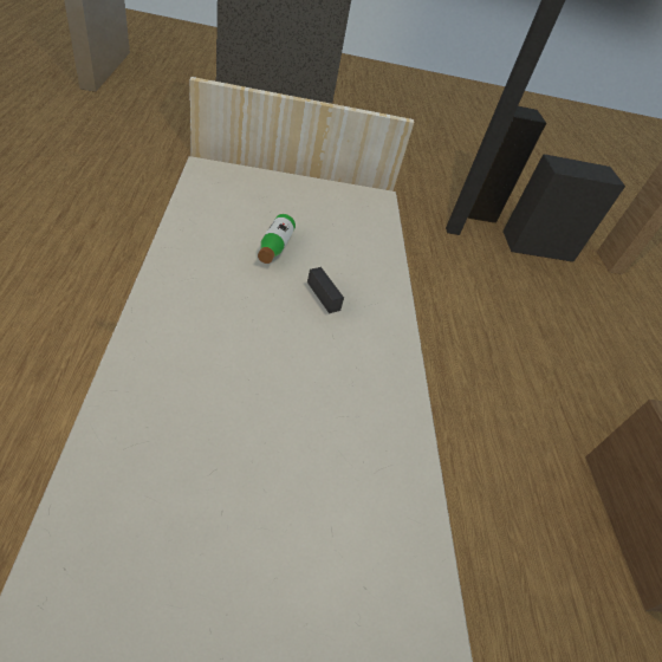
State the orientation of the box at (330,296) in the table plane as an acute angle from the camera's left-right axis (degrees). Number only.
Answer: 61
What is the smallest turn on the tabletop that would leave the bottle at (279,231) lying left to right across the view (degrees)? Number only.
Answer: 76
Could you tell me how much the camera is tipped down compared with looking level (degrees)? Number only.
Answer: 45
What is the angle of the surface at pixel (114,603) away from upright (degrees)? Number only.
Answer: 90
